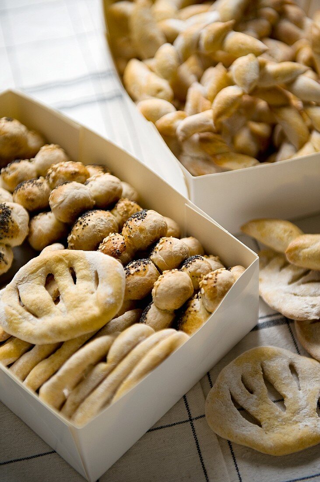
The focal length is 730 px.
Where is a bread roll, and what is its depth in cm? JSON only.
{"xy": [91, 230], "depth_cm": 80.9}
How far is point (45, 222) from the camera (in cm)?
83.7
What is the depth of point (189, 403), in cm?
80.4
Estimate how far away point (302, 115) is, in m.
0.93
